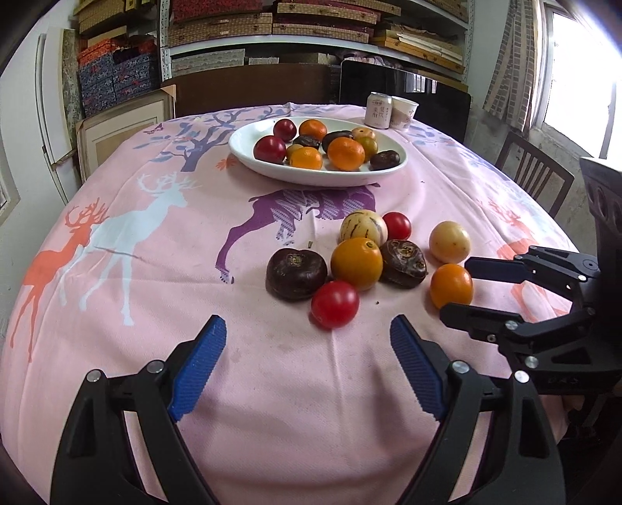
What distance is the pink deer-print worktop from the camera at (m)? Number only.
Answer:
0.167
How wide should I open the fingers to get around the round red tomato-like fruit at 334,304 (m)? Number only.
Answer:
0.032
What's the distance from my viewpoint to the dark purple wrinkled fruit at 296,273 (m)? Number only.
Answer:
0.156
